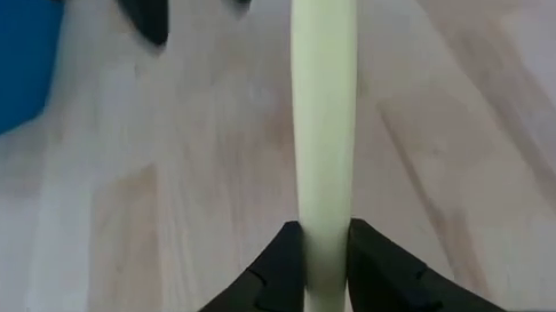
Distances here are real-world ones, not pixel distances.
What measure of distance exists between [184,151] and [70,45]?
0.199 m

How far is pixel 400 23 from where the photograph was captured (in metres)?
0.218

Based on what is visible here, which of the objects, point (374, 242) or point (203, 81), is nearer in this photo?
point (374, 242)

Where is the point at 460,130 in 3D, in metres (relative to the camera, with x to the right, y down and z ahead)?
(0.087, -0.012, 0.175)

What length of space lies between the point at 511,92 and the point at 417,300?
0.154m

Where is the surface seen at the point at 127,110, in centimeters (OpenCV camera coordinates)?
(-10.9, -3.3, 27.1)

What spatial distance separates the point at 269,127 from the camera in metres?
0.217

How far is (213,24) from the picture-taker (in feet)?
0.925

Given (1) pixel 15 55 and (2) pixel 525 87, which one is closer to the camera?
(2) pixel 525 87

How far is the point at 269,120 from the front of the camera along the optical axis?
0.220m

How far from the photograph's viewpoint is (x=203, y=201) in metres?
0.209

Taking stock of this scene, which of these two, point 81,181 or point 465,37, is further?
point 81,181

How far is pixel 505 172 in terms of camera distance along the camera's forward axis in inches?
6.26

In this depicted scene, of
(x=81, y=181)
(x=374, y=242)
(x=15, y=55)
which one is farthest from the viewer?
(x=15, y=55)

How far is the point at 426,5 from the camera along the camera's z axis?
21.8 cm

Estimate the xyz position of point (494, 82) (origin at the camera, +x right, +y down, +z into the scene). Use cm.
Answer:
(10.7, -3.6, 18.0)

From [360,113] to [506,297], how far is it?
0.107 metres

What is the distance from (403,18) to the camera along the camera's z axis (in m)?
0.220

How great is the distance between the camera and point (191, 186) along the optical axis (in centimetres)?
21.7

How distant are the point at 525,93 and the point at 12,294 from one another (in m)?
0.310

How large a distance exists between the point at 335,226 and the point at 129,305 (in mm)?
149

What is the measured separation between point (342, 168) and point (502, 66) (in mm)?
137

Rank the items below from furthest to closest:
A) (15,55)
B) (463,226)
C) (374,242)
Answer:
(15,55)
(463,226)
(374,242)
